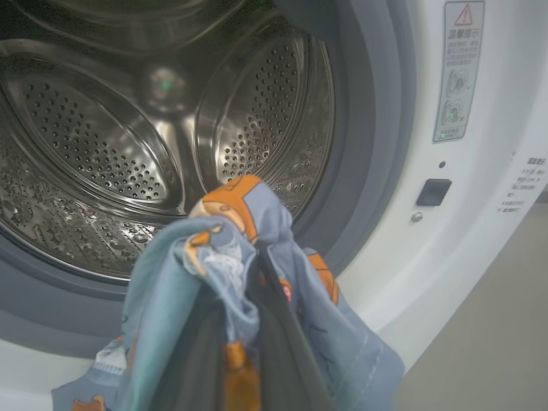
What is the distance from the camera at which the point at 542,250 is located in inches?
40.87

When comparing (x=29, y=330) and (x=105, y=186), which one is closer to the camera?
(x=29, y=330)

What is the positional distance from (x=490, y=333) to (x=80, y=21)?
1.009m

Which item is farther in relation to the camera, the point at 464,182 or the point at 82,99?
the point at 82,99

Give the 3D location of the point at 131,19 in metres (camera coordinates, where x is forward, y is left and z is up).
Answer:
(0.340, 0.189, 0.247)

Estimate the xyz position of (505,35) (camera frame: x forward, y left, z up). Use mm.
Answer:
(156, -129, 95)

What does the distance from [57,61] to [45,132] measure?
4.68 inches

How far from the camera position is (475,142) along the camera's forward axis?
19.7 centimetres

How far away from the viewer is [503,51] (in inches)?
6.34

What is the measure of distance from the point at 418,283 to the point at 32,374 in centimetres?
32.8

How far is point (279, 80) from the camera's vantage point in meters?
0.470

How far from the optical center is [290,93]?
0.487 m

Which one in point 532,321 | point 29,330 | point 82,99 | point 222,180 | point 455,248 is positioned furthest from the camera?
point 532,321

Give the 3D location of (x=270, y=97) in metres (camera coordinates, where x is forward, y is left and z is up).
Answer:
(0.485, 0.007, 0.189)

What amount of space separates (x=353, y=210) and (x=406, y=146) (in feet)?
0.179

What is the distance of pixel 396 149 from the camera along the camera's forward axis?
0.593 ft

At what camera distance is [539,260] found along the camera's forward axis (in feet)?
3.248

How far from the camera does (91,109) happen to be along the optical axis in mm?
408

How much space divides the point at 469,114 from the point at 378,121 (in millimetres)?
67

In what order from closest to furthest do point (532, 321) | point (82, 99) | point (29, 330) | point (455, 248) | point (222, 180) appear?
point (29, 330) < point (455, 248) < point (82, 99) < point (222, 180) < point (532, 321)

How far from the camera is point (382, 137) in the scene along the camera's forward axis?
17.4 centimetres

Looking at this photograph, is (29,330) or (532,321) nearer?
(29,330)

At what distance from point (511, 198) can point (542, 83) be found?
8.6 centimetres
